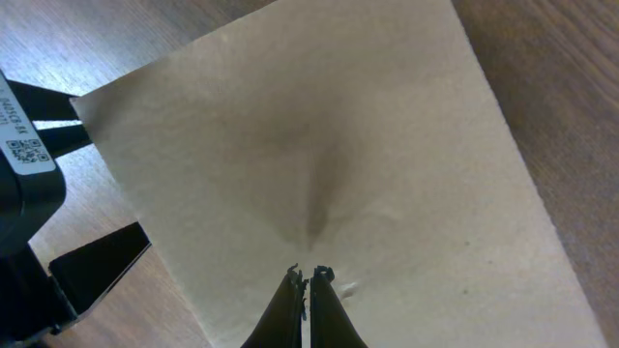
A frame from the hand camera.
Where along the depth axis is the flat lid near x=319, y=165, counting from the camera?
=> I'd say 4.4 inches.
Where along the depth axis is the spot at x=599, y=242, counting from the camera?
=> I'd say 8.5 inches.
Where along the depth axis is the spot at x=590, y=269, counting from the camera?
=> I'd say 8.6 inches.
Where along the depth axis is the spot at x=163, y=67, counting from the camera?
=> I'd say 4.2 inches.
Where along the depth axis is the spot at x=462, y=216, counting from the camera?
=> I'd say 4.7 inches.
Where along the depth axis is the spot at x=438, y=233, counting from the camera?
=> I'd say 4.6 inches.
